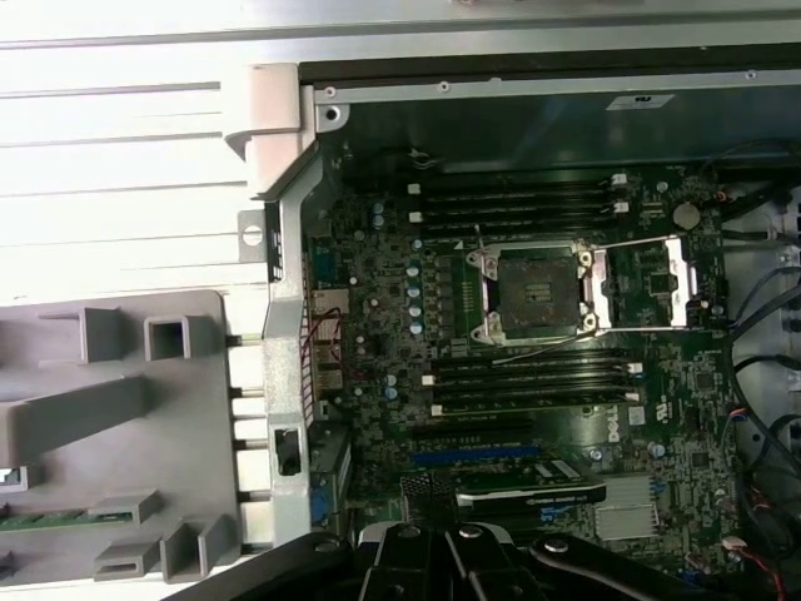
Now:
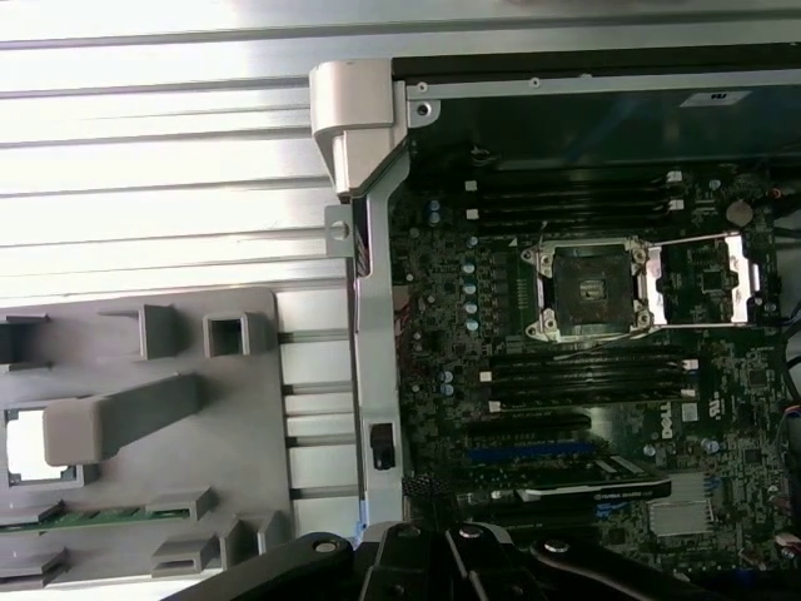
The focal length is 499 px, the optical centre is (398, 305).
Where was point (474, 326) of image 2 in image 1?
[418, 329]
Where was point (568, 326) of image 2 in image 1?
[514, 329]
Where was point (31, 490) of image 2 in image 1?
out of view
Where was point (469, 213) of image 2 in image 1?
[412, 216]
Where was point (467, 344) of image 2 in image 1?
[412, 348]
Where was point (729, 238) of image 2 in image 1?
[669, 241]
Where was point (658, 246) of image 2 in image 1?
[603, 248]
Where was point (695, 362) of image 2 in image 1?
[639, 365]
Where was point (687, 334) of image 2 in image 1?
[634, 338]
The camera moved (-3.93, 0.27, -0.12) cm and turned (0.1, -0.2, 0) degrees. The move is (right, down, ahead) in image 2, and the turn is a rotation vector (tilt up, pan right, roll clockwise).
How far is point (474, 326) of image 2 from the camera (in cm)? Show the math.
Same point in image 1: (418, 329)
Lens distortion: small
With the camera's turn undone = (418, 329) rotated by (-0.1, 0.2, 0) degrees = (420, 330)
Disparity in x = 420 - 474 = -54 px
Pixels from centre = 420 - 398 = 22 px
Depth = (focal length * move right - pixels from centre * move ahead) / disparity = (499 * (-3.93) - 22 * (-0.12)) / (-54) = (-1961.07 - (-2.64)) / (-54) = -1958.43 / (-54) = 36.3 cm
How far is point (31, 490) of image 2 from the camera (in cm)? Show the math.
Same point in image 1: out of view, so can't triangulate
Estimated depth ≈ 35.5 cm
